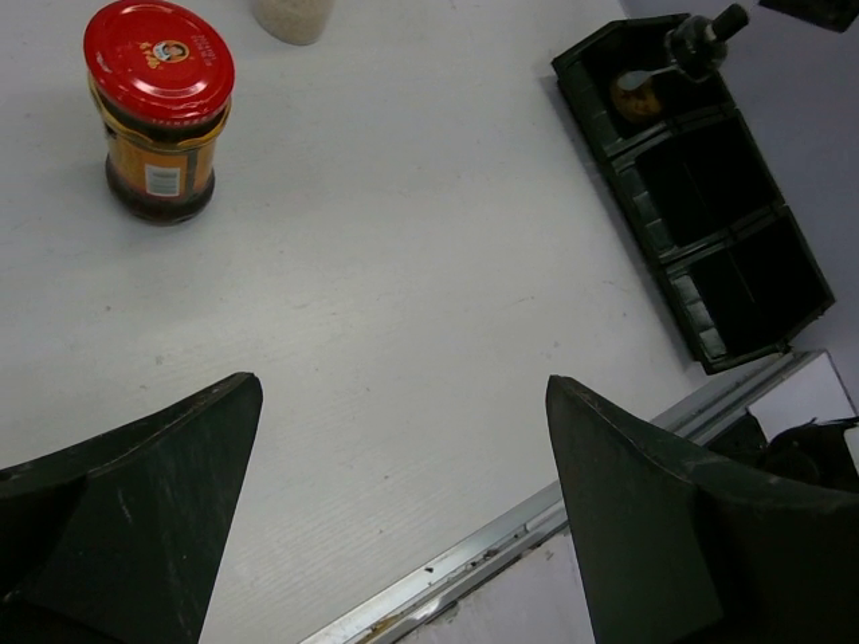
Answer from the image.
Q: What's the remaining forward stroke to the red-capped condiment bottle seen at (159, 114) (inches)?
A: 5.9 inches.
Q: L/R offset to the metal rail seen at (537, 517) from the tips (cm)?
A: Right by 10.2 centimetres.
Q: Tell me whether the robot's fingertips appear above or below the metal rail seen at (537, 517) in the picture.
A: Above.
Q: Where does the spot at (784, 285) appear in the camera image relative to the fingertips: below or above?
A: Above.
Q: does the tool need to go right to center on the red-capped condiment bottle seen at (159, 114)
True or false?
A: False.
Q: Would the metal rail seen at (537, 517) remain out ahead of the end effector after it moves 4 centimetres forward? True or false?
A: True.
